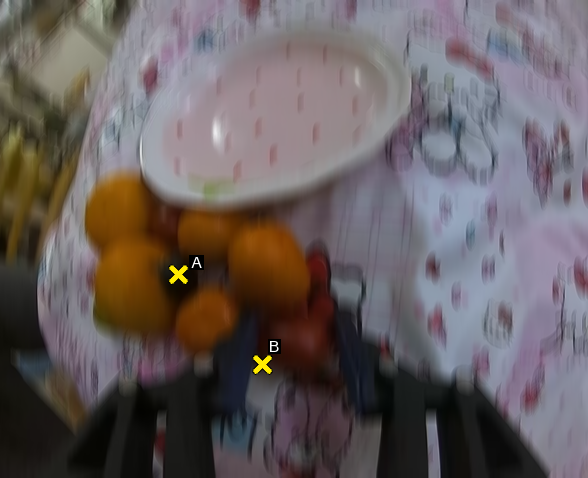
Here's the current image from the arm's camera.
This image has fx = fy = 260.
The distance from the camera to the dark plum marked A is 12.7 centimetres.
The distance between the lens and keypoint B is 12.4 centimetres.
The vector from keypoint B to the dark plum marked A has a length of 6.5 centimetres.
